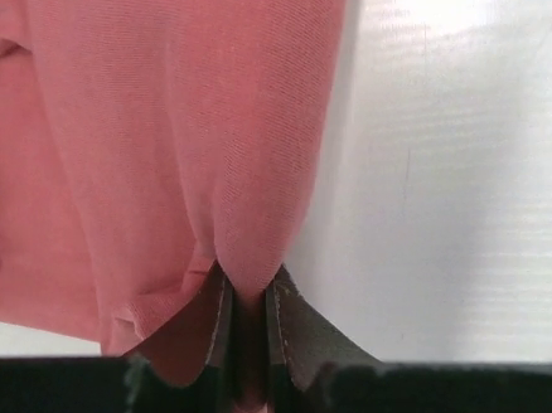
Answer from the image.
Between the cloth located at (166, 93) and the surface at (363, 326), which is at greater depth? Tell me briefly.
The surface at (363, 326) is farther.
Please compute the straight-line distance between the cloth located at (166, 93) and the surface at (363, 326). Report lengths in mm. Tell me briefly.
Straight line: 99 millimetres.
Where along the depth axis is the surface at (130, 315), counting from the camera (mm)? Tell me briefly.
Its depth is about 162 millimetres.
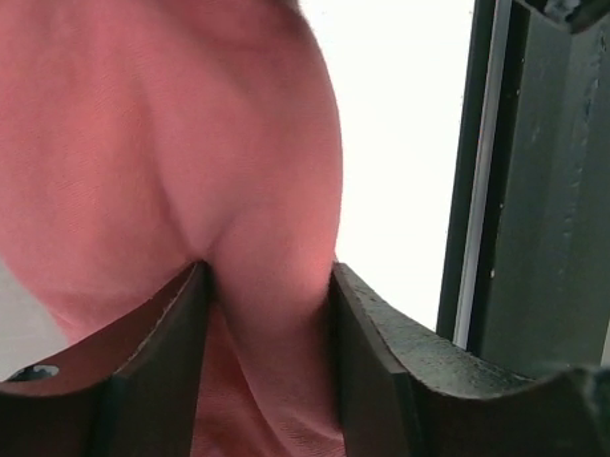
Between the surface at (346, 177) and the t-shirt located at (176, 114), which is at greater depth? Tell me briefly.
The surface at (346, 177) is farther.
Please compute the straight-line distance between the t-shirt located at (176, 114) and the surface at (192, 138). Report lengths in mm. Tell me briefly.
Straight line: 7 millimetres.
Where along the depth axis is the surface at (68, 126), counting from the camera (mm)? Tell me briefly.
Its depth is about 127 millimetres.
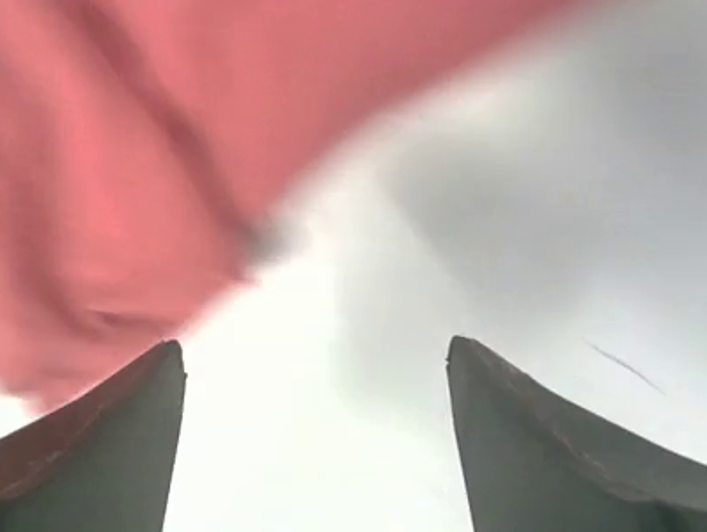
Between the surface at (84, 328) and the surface at (348, 93), which is at greater depth? Tell me briefly.
The surface at (84, 328) is farther.
Please compute the straight-line distance between the shirt located at (107, 54) and the surface at (84, 328). Report lengths in mm. Tell me briefly.
Straight line: 104 millimetres.
Where along the depth axis is the shirt located at (107, 54), counting from the camera (mm)? Tell me briefly.
Its depth is about 229 millimetres.
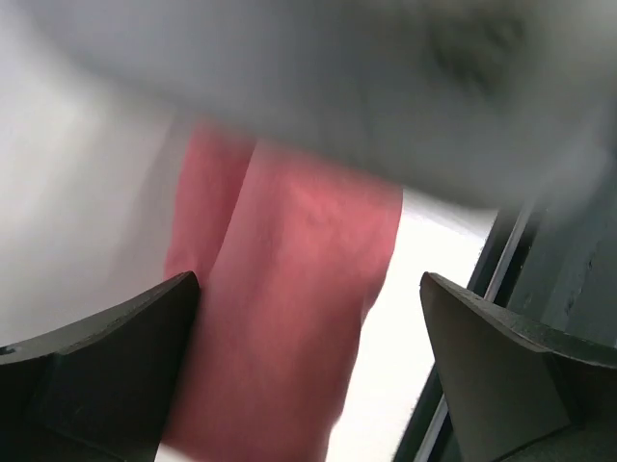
Between the surface at (429, 296) and the surface at (128, 369), which is at greater depth? Tell me briefly.
The surface at (429, 296) is farther.
Please compute the straight-line distance between the surface at (335, 445) and the surface at (128, 369). Report lengths in mm. Tell me briefly.
Straight line: 165 millimetres.
Where along the depth axis is the surface at (148, 101), counting from the camera (mm)? Tell me briefly.
Its depth is about 170 millimetres.
